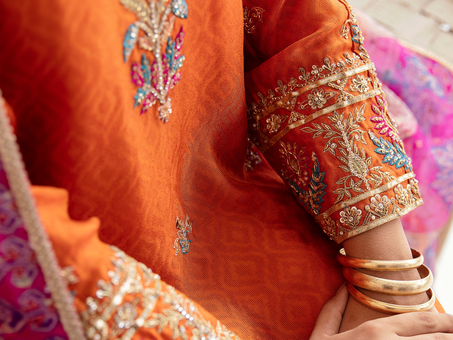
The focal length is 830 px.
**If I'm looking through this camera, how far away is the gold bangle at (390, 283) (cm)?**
64.3 cm.

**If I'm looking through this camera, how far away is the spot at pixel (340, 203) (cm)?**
65.4 cm.

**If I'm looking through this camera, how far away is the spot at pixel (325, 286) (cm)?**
67.3 cm.

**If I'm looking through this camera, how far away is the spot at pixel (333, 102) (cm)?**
64.8 cm.

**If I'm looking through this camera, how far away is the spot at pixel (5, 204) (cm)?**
43.7 cm.

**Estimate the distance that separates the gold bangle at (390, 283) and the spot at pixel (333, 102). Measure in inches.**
5.8 in.

